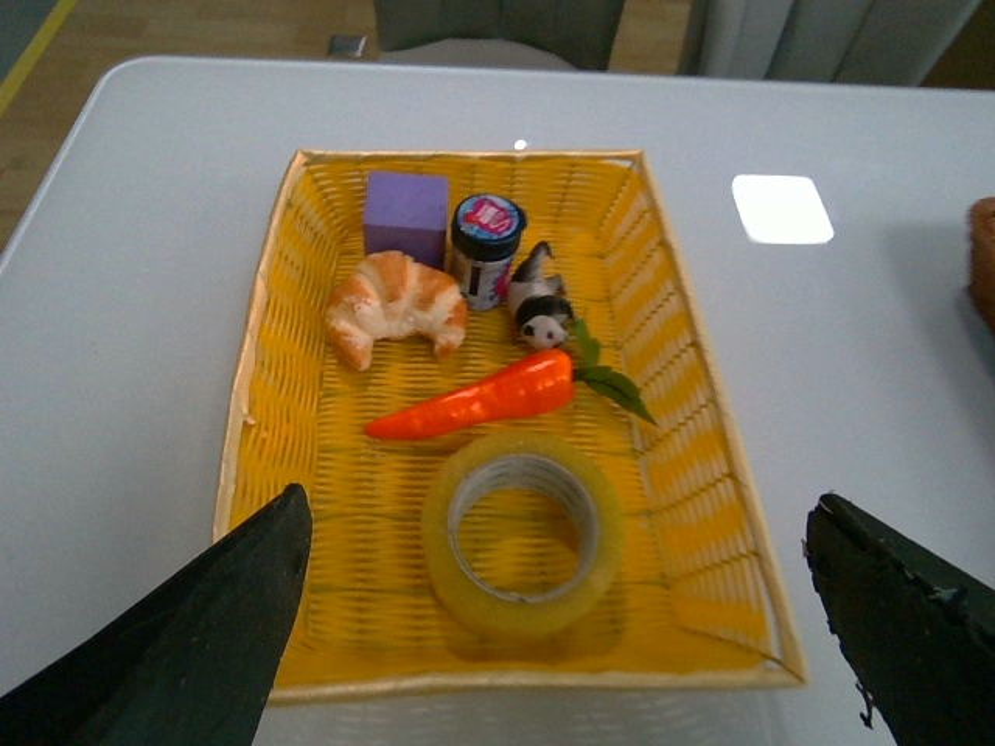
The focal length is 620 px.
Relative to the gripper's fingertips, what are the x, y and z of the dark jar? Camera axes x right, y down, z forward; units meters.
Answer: (-0.015, -0.107, 0.300)
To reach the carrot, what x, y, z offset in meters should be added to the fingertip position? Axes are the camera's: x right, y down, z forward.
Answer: (-0.023, -0.007, 0.294)
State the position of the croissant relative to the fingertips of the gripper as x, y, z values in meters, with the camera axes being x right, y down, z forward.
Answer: (-0.076, -0.071, 0.316)
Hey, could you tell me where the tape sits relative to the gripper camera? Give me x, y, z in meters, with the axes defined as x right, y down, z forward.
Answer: (0.016, 0.094, 0.382)
